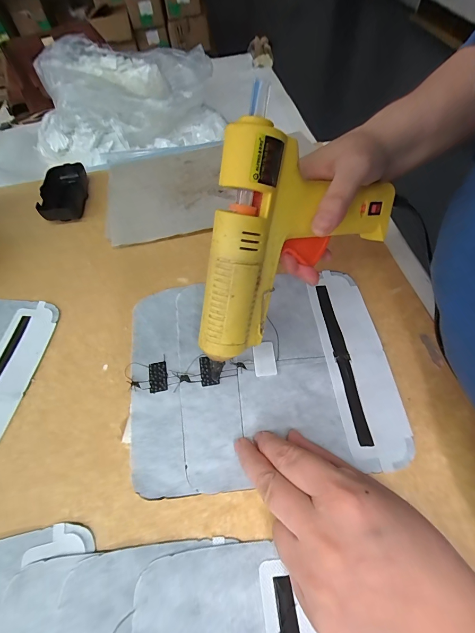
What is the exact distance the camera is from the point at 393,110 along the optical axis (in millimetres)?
279

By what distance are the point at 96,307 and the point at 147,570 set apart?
0.786 ft

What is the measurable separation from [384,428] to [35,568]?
0.882 ft

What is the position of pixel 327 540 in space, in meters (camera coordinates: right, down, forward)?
(0.045, 0.113, 0.147)

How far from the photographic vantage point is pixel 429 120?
28.0 cm

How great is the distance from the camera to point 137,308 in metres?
0.31

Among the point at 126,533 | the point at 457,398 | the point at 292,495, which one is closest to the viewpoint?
the point at 292,495

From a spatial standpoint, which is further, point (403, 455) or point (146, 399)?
point (146, 399)

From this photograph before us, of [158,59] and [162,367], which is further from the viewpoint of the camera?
[158,59]

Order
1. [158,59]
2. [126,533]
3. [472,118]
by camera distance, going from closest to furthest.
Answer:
1. [126,533]
2. [472,118]
3. [158,59]

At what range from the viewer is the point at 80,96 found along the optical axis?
522 mm

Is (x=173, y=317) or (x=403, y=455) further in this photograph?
(x=173, y=317)

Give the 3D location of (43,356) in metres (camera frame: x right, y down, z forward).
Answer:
(-0.194, 0.040, 0.287)

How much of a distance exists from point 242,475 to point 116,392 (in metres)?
0.13

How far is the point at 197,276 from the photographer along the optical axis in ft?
1.09

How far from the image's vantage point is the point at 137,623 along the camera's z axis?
0.17m

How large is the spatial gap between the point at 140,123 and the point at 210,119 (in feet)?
0.43

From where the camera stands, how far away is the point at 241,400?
25.0 cm

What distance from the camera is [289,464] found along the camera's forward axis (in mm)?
181

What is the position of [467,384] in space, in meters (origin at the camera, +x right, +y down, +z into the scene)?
(0.164, 0.049, 0.216)

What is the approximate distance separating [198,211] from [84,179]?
0.19 m

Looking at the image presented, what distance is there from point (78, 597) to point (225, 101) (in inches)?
39.43

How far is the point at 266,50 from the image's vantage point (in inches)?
33.07
